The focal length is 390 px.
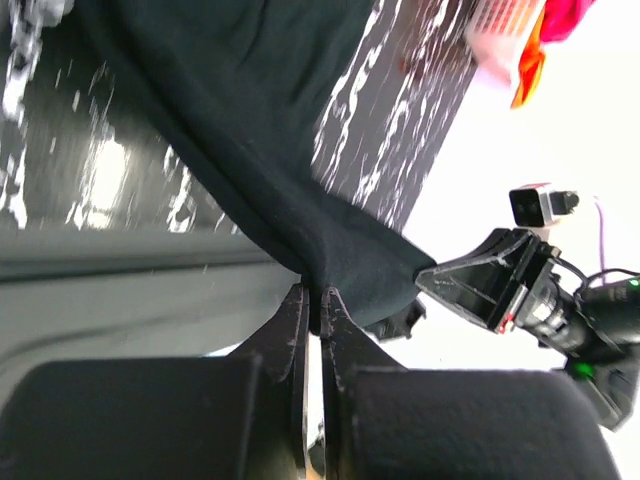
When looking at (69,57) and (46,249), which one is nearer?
(69,57)

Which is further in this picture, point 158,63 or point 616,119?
point 616,119

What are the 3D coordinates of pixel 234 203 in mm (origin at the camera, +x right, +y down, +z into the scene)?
(-41, -19, 185)

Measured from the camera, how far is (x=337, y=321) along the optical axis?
10.3cm

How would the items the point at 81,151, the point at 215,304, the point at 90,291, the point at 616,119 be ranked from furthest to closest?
the point at 616,119, the point at 215,304, the point at 90,291, the point at 81,151

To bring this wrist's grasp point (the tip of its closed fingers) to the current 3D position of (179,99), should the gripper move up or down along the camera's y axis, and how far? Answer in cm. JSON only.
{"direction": "up", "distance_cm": 10.2}

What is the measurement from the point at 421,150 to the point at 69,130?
24.05 inches

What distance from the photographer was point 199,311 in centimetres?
41.4

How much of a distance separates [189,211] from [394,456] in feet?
1.101

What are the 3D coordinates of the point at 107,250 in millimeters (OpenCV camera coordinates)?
(-163, 5, 295)

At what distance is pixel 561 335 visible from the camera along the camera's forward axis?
1.263 ft

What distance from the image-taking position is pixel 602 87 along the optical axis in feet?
2.363

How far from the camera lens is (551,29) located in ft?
2.032

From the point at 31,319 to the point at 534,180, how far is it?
0.831 meters

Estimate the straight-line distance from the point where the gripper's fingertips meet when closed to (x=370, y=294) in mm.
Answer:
155

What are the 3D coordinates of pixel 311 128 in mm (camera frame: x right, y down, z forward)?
(-11, -126, 426)

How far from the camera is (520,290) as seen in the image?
0.354 m

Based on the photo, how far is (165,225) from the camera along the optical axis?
1.081ft

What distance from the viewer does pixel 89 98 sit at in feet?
0.777

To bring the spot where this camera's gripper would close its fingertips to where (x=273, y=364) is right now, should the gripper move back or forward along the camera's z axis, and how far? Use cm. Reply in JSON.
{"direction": "back", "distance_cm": 7.5}

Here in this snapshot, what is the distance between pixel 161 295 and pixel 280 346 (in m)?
0.308

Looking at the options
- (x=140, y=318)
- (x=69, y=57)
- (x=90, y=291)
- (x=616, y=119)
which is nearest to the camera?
(x=69, y=57)

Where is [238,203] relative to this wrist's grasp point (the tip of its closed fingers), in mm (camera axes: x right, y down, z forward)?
(-37, -38, 35)

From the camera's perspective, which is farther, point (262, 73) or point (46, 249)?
point (262, 73)

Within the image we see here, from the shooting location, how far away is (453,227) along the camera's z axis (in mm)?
861

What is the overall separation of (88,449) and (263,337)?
6.3cm

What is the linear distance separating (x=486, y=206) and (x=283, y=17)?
2.099 feet
